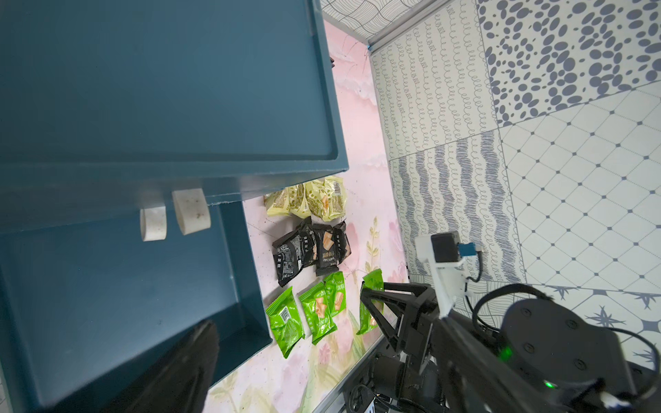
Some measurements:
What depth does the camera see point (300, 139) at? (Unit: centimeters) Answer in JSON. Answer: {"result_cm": 13.3}
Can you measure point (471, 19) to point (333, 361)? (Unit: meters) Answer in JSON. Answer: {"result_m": 0.785}
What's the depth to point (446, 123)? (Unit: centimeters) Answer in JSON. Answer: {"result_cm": 62.9}
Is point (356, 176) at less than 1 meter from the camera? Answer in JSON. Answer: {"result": true}
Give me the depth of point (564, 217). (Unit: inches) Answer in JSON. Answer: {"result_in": 19.5}
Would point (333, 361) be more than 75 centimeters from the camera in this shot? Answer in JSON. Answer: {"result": false}
